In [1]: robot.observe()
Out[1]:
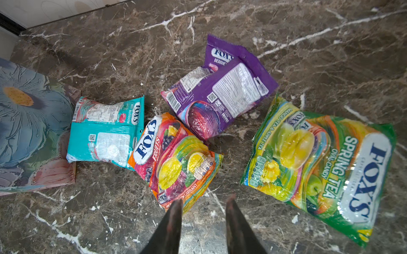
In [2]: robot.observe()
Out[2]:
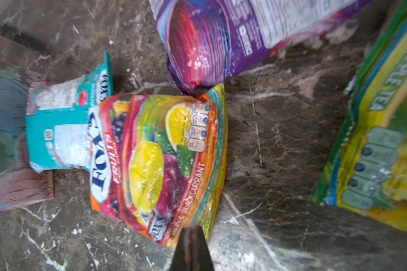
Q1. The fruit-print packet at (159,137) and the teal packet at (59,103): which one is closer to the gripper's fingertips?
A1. The fruit-print packet.

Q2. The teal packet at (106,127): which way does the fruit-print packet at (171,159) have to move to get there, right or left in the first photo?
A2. Left.

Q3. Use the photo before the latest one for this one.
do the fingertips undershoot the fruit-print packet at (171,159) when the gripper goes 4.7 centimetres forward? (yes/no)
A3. Yes.

